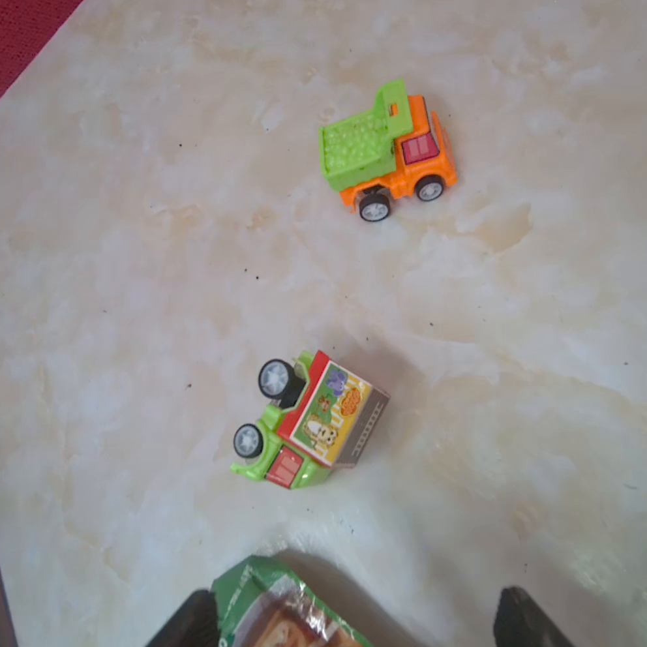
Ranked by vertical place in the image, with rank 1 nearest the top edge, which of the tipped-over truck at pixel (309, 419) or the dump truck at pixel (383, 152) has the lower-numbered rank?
The dump truck.

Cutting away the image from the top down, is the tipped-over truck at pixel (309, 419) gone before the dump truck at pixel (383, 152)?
No.

